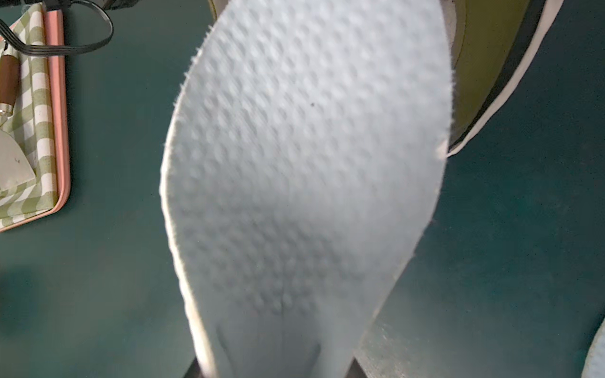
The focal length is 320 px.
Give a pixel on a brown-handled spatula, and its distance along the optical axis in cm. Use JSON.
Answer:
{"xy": [10, 162], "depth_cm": 42.6}

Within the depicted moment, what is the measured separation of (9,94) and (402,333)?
0.607 m

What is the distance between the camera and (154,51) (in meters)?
0.376

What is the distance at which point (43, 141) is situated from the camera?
1.338 feet

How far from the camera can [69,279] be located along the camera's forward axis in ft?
1.258

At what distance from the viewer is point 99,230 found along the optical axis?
37.5 cm

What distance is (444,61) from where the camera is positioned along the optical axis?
7.3cm

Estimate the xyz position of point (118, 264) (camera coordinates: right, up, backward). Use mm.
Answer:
(-220, -84, -358)

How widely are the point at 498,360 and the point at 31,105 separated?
0.618m

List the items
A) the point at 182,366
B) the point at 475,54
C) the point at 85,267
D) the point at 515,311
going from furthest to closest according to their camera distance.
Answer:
the point at 85,267, the point at 182,366, the point at 515,311, the point at 475,54

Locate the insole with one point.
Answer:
(305, 152)

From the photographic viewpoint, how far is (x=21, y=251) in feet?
1.403

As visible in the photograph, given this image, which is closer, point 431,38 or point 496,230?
point 431,38

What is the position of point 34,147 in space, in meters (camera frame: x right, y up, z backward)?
(-0.389, 0.057, -0.418)

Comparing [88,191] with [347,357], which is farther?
[88,191]

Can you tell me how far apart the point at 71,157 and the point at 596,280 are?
543 mm

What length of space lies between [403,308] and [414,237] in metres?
0.193

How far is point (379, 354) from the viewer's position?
0.839ft

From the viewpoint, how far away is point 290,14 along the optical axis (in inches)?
2.66
